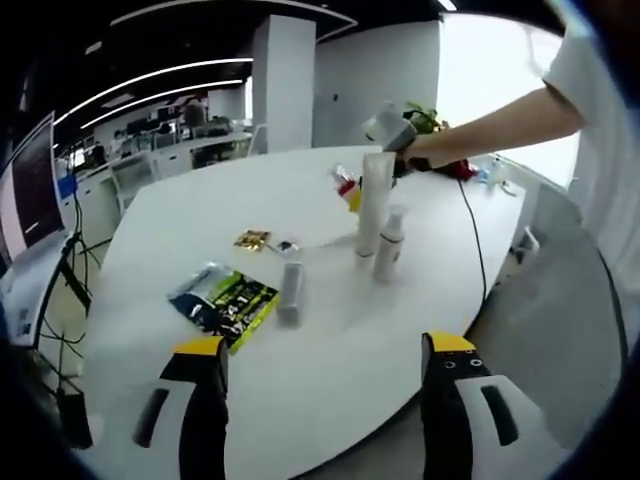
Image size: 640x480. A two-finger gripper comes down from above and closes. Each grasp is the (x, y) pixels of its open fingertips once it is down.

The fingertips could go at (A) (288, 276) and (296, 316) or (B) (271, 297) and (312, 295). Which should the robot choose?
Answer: B

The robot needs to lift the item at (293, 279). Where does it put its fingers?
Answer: [[275, 293], [309, 295]]

